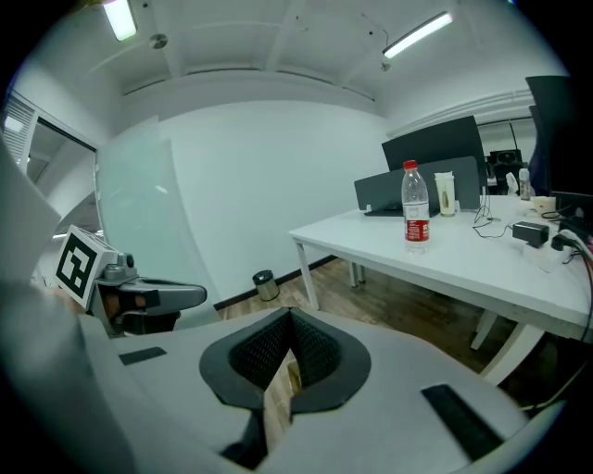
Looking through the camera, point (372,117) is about 84.6 in away.
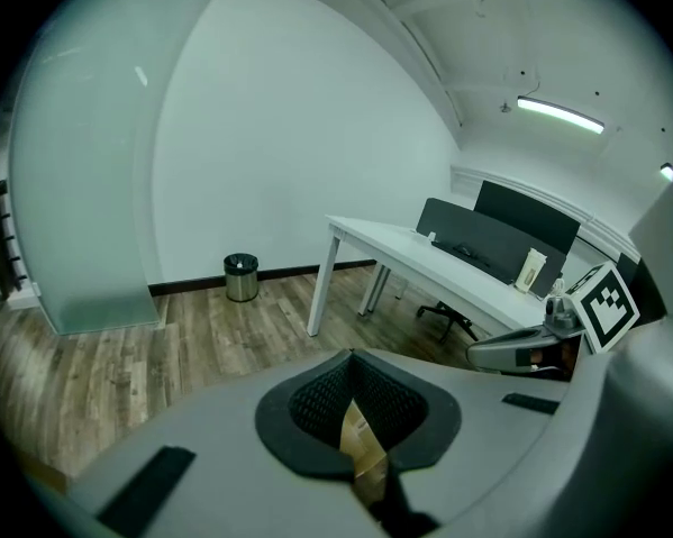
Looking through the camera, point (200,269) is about 42.5 in away.
